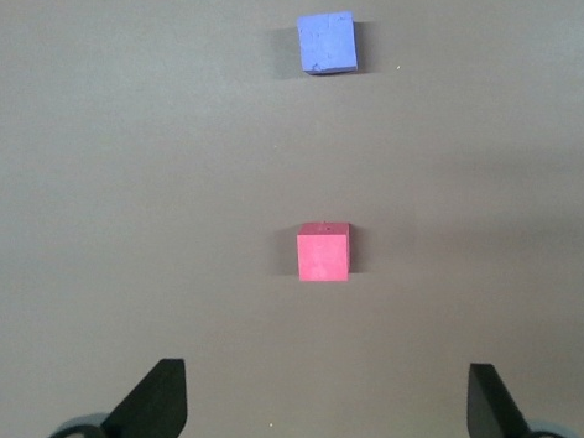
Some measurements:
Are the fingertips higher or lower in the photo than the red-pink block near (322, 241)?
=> lower
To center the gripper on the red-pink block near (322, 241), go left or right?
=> left
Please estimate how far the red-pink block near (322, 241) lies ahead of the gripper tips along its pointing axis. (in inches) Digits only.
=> 16.2
